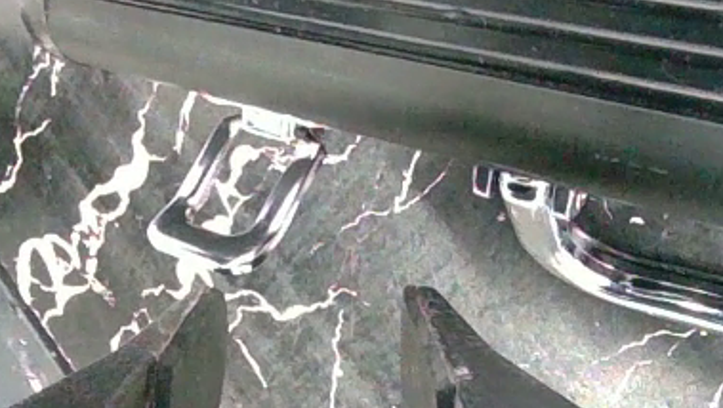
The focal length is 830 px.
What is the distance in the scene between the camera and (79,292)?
271 mm

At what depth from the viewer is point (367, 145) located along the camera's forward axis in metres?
0.198

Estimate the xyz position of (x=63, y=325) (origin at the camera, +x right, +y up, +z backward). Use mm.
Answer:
(-102, -41, -280)

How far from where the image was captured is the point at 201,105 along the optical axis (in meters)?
0.223

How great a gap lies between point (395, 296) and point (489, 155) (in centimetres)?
9.5

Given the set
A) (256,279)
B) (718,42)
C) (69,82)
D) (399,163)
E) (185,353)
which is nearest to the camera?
(718,42)

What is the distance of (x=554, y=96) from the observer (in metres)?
0.104

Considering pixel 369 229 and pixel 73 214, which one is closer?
pixel 369 229

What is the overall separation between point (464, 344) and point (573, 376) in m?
0.082

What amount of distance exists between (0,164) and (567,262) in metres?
0.200

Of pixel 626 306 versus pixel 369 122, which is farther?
pixel 626 306

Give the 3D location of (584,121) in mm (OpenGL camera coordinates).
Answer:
(28, 10, -103)

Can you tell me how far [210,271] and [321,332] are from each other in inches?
1.56

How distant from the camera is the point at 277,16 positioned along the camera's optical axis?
0.125 m

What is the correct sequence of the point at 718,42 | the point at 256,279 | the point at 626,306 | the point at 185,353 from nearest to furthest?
the point at 718,42 → the point at 185,353 → the point at 626,306 → the point at 256,279

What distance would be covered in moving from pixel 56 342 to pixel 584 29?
0.237 metres

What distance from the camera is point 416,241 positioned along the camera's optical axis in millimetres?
197

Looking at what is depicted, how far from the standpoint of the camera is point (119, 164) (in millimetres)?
246

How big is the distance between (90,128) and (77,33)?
0.107 meters

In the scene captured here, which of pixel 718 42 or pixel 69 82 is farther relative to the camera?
pixel 69 82

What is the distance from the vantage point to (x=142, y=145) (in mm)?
239

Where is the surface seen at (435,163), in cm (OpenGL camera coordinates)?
(1.7, 0.9, -18.9)

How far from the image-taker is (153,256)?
0.247 m
